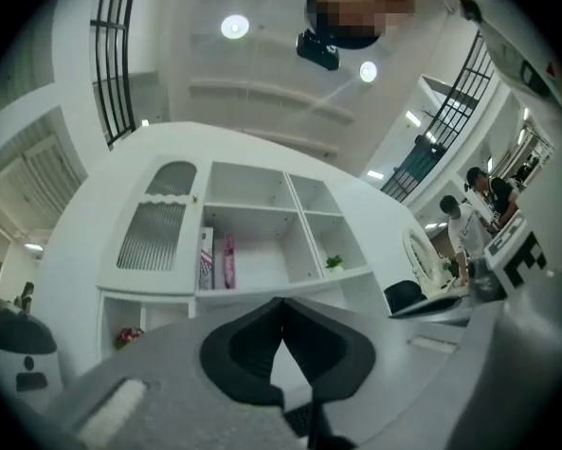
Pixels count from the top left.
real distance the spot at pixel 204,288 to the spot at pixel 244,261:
27.9 cm.
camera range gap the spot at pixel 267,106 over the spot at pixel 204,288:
324.8 cm.
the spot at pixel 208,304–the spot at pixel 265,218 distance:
42.1 cm.
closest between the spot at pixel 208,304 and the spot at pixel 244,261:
The spot at pixel 208,304.
